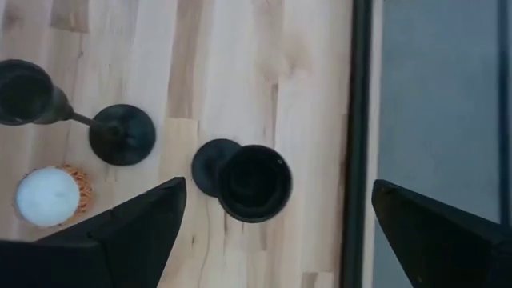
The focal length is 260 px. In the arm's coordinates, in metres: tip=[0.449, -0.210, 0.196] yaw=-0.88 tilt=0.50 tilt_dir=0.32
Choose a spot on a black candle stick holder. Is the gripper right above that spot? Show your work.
Black candle stick holder: pixel (241, 173)
Spot straight below the gripper: (280, 189)
Gap right in the picture ≈ -0.016 m
Gap up in the picture ≈ 0.007 m
Picture right, in the arm's axes = (cos(yaw), sin(yaw)) = (cos(-0.88), sin(-0.88)) = (0.637, -0.771)
Picture up, in the arm's axes = (-sin(yaw), cos(yaw)) = (0.771, 0.637)
Move = gap right × picture right + gap up × picture up = -0.016 × (0.637, -0.771) + 0.007 × (0.771, 0.637) = (-0.005, 0.017) m
Goal = tip + move = (0.449, -0.210) + (-0.005, 0.017) = (0.444, -0.193) m
Length of the move = √((-0.005)² + 0.017²) = 0.018 m
Lined up (within 0.02 m)? 0.018 < 0.02, so yes
